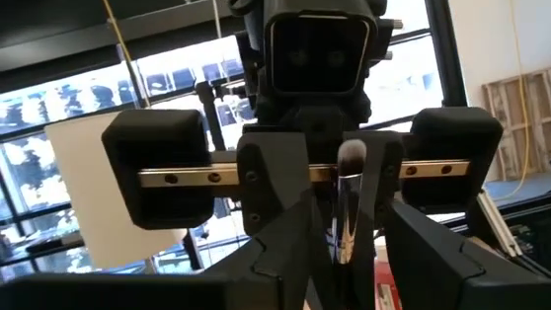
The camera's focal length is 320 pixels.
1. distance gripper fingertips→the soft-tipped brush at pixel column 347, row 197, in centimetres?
Looks like 0.5 centimetres.
